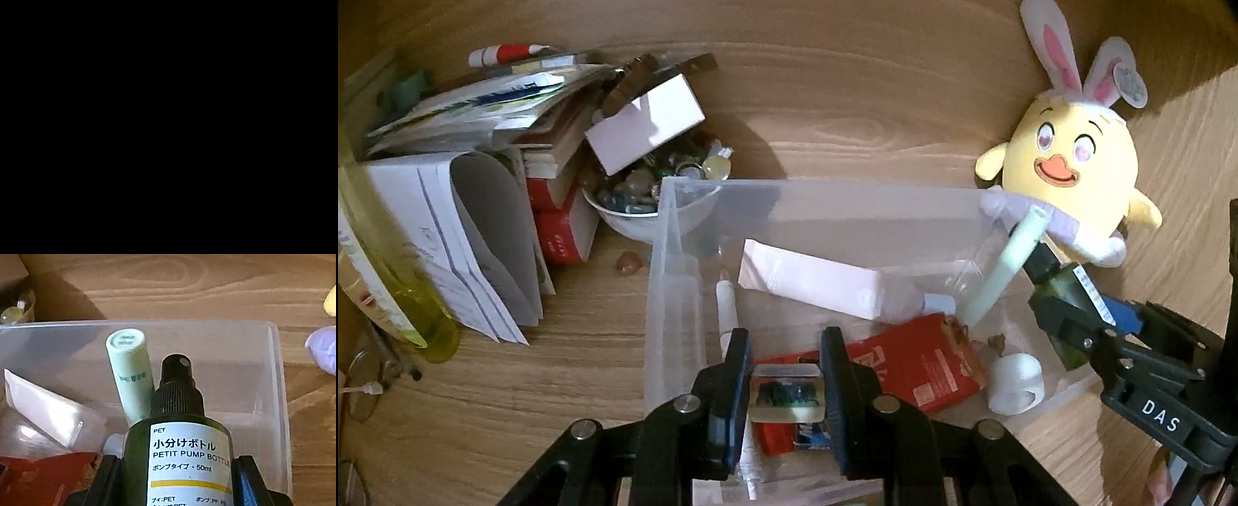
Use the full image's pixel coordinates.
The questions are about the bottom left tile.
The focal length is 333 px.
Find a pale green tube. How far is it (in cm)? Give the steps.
Pixel: (128, 372)
Edge pixels: (115, 380), (151, 371)
Size in pixels = √((151 - 115)² + (380 - 371)²) = 37 px
Physical size ≈ 1.5 cm
Distance = focal length · physical size / size in pixels = 333 · 1.5 / 37 = 13.5 cm
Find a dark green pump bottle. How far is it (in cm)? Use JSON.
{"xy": [181, 499], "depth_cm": 8.7}
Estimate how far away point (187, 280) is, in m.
0.297
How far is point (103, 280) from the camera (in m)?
0.310
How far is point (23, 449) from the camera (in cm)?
22.7
